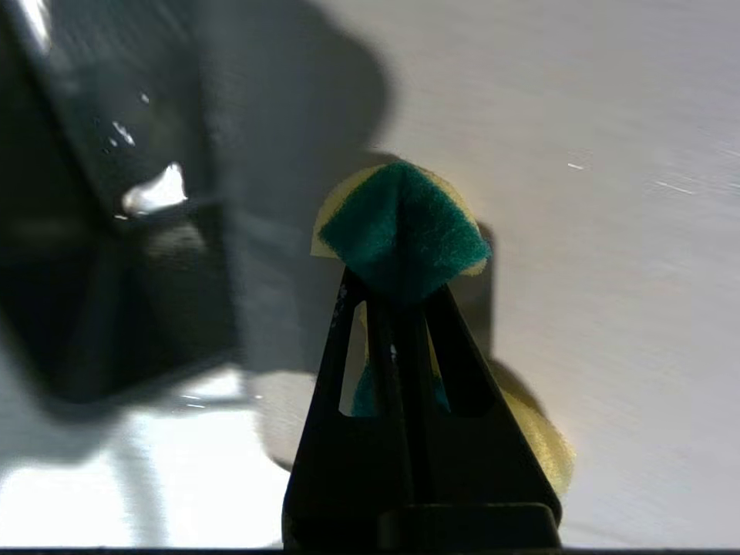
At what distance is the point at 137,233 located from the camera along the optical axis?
0.598 ft

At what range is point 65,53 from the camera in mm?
156

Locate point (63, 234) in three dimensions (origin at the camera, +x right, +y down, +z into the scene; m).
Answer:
(-0.109, -0.015, 0.172)

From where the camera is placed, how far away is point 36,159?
0.163 meters

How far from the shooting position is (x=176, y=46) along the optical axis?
16.3 cm

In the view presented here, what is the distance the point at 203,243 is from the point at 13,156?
0.221 feet

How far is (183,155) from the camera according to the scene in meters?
0.177

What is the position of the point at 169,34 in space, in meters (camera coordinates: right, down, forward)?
(-0.066, -0.080, 0.161)

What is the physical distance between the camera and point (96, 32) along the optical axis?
0.512 feet

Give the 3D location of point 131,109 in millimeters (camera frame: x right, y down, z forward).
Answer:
(-82, -58, 168)

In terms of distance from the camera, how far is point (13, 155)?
160mm

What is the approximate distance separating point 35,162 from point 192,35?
68 mm

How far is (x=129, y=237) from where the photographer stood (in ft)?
0.595

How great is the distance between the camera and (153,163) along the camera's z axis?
0.176 metres
